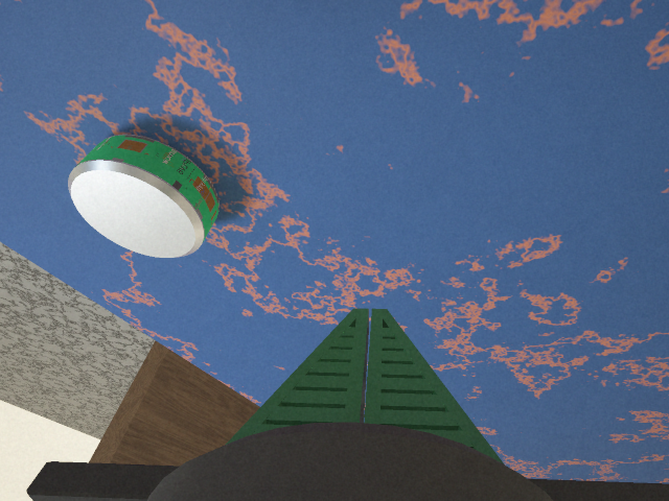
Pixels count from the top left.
How much farther than the spot at pixel (576,79) is the can seen at (144,196) from the camera? about 7.3 centimeters
depth of the spot at pixel (112,37) about 22.4 centimeters
In this image, which is closer: the spot at pixel (128,4) or the spot at pixel (501,222)? the spot at pixel (128,4)
Would you say the spot at pixel (586,408) is behind the spot at pixel (278,158), depth-wise, from the camera's view? yes
Measure the straight-line distance from the spot at pixel (580,405) to the can seen at (144,196). about 47.4 centimeters
Give me the range from the camera to the spot at pixel (580,405). about 43.3 centimeters
